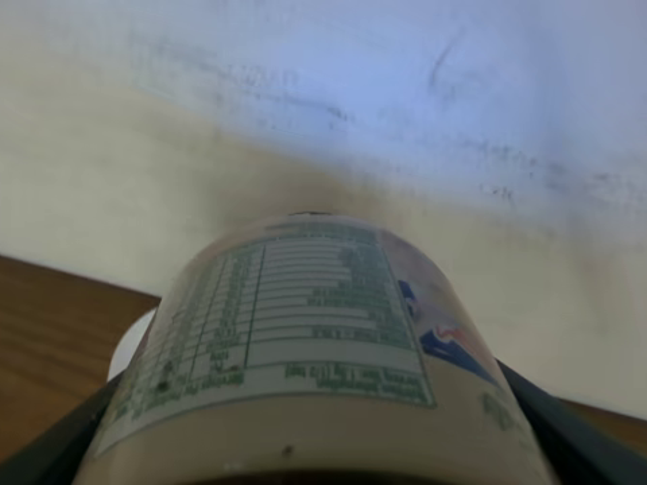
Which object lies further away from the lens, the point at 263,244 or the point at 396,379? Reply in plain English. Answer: The point at 263,244 is deeper.
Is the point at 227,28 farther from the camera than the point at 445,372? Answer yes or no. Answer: Yes.
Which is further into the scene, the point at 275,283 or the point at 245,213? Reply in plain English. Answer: The more distant is the point at 245,213.
